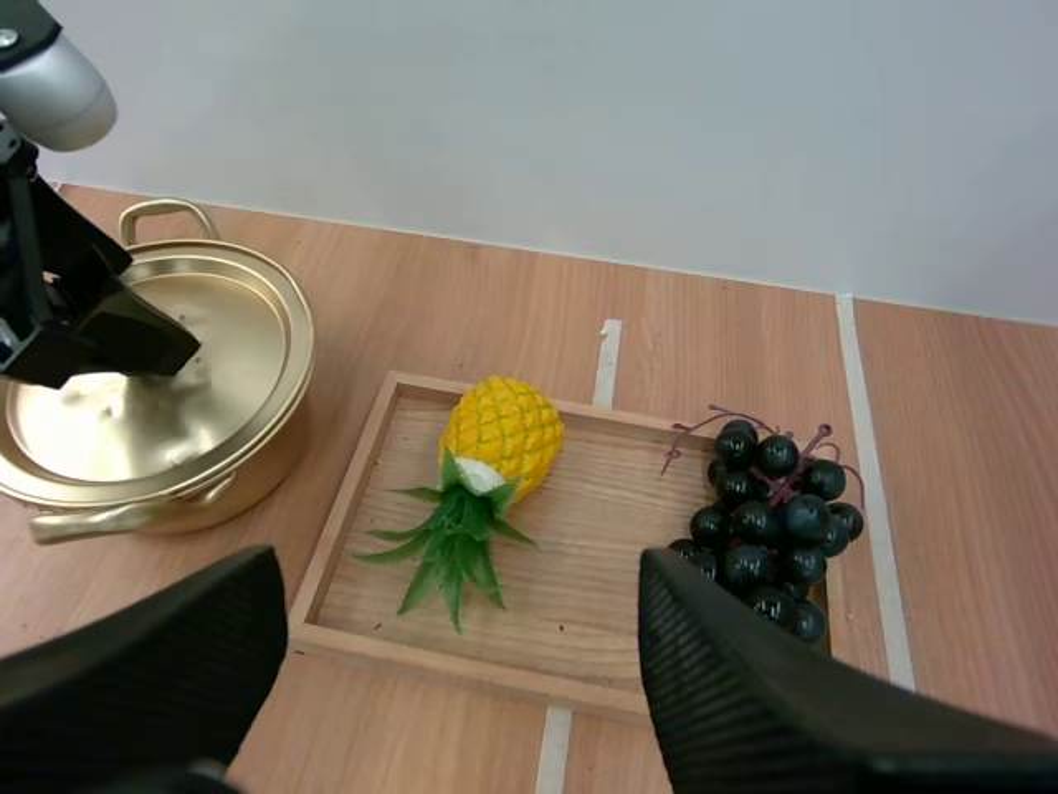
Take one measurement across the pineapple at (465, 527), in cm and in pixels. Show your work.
True size ~ 12.0 cm
Endpoints: (411, 609), (548, 404)
Size in pixels = sqrt((548 - 411)**2 + (609 - 404)**2) = 247 px
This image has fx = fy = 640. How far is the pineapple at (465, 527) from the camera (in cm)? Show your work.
Depth = focal length * true size / size in pixels = 640 * 12.0 / 247 = 31.1 cm
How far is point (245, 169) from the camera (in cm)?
47.1
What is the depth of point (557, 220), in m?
0.459
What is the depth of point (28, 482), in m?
0.281
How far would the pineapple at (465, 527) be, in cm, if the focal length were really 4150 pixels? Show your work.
Depth = focal length * true size / size in pixels = 4150 * 12.0 / 247 = 201.6 cm
